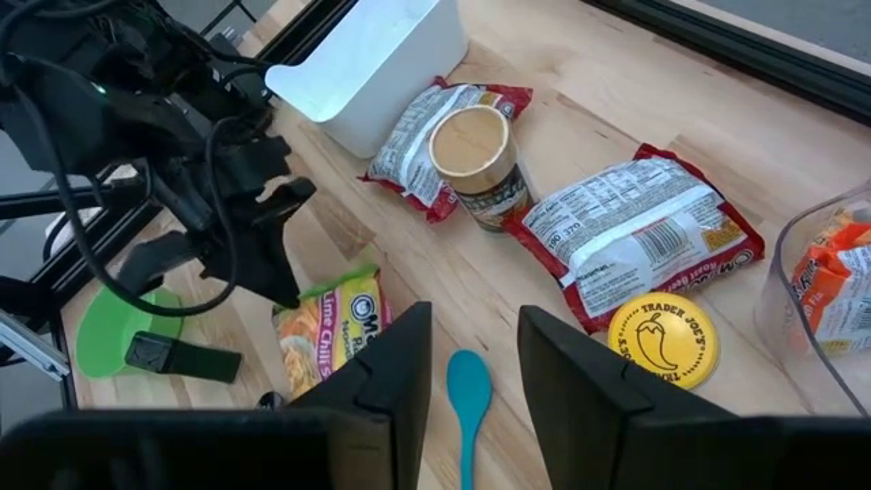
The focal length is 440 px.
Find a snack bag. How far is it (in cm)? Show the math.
Pixel: (640, 232)
Opposite edges: (558, 280), (717, 193)
Span in the image = sqrt((717 - 558)^2 + (280 - 193)^2) = 181 px
True span ≈ 12.3 cm
Distance from the camera = focal length * true span / span in the image = 440 * 12.3 / 181 = 29.9 cm
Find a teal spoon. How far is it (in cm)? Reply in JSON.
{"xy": [470, 387], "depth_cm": 34.4}
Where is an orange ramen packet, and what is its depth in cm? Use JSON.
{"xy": [833, 270], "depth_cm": 20.2}
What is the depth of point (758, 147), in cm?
33.7
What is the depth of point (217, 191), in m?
0.33
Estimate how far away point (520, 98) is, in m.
0.41
